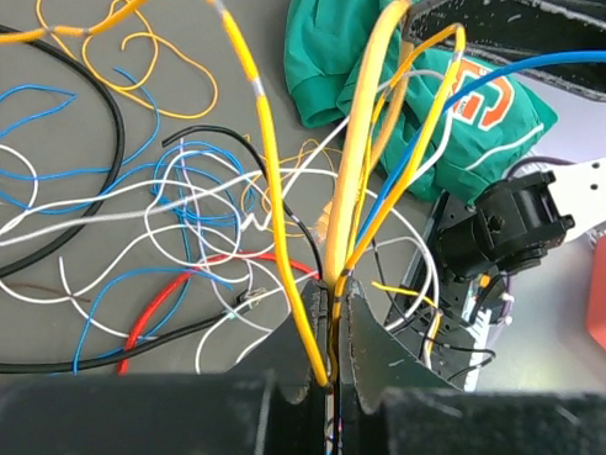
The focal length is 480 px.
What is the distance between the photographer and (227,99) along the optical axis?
48.9 centimetres

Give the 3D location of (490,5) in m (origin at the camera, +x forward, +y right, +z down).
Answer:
(0.153, 0.061, -0.072)

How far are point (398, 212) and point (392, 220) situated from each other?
17 millimetres

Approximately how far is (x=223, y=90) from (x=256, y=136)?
0.187ft

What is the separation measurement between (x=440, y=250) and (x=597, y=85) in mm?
388

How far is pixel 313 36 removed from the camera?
1.648 ft

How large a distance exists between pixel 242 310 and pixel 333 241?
0.288 m

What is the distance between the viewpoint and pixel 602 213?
16.51 inches

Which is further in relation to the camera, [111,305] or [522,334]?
[522,334]

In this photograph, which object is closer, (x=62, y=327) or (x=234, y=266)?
(x=62, y=327)

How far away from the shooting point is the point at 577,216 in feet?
1.400

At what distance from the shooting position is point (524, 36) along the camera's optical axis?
162 mm

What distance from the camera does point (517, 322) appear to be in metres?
0.590

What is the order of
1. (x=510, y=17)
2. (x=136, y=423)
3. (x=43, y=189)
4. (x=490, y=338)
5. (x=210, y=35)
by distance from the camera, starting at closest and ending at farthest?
(x=136, y=423), (x=510, y=17), (x=43, y=189), (x=210, y=35), (x=490, y=338)

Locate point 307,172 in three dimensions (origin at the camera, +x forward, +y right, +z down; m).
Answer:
(0.503, 0.005, -0.058)

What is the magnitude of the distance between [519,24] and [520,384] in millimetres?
160

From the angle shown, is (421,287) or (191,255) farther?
(421,287)

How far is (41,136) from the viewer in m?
0.381

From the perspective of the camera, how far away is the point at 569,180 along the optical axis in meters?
0.433

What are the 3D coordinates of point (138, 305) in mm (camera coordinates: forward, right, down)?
(368, -123, 58)

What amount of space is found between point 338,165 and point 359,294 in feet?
1.361

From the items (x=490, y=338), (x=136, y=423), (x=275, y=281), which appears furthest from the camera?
(x=490, y=338)

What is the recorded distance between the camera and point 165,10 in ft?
1.611
